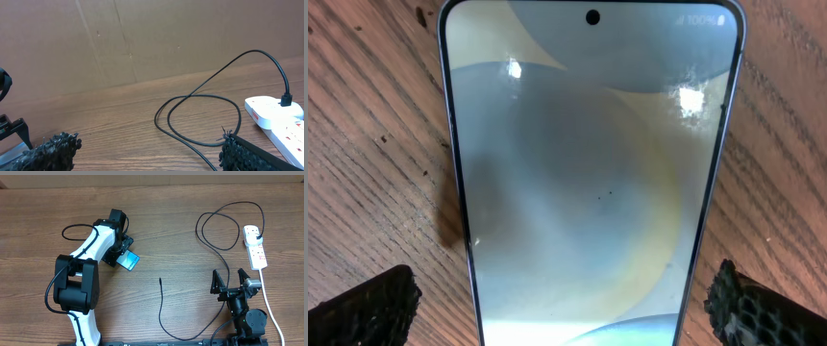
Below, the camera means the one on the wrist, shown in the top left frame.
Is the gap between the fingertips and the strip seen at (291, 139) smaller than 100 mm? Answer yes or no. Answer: no
